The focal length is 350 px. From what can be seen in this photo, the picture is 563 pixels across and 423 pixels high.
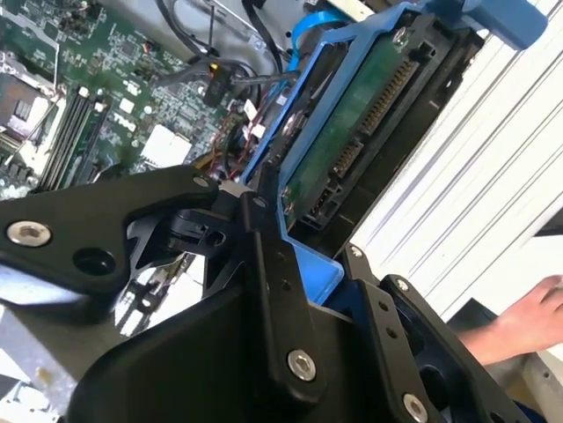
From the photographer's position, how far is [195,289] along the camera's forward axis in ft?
0.997

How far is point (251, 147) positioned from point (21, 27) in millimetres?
277

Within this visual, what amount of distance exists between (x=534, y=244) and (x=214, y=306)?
0.668 m

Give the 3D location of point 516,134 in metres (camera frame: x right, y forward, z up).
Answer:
(0.279, 0.406, 0.088)

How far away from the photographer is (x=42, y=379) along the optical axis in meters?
0.063

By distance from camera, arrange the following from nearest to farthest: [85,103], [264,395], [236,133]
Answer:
[264,395] → [236,133] → [85,103]

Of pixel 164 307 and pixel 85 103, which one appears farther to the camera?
pixel 85 103

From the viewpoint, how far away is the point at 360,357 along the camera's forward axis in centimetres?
8.4

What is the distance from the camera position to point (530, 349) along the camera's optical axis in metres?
0.656

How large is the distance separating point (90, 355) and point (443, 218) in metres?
0.468

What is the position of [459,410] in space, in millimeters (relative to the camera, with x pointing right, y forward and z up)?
(44, 85, -50)

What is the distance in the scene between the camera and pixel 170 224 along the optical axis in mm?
105

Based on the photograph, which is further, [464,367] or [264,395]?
[464,367]

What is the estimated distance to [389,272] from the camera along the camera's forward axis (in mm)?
490

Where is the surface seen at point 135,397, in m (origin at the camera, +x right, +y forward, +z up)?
(-0.023, 0.055, -0.030)

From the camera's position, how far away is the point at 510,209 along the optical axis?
17.65 inches

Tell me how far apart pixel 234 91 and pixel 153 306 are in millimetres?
274

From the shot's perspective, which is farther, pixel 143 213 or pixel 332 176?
pixel 332 176

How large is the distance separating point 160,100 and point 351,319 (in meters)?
0.363

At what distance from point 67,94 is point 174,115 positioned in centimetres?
12.1

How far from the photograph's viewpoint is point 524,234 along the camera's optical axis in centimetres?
46.6

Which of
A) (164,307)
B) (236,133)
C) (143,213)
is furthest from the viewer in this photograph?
(236,133)

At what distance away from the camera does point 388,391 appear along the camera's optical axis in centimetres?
7.0
